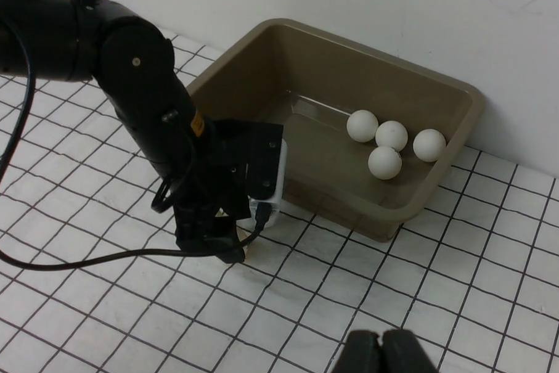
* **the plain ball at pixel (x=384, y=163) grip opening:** 4.0 cm
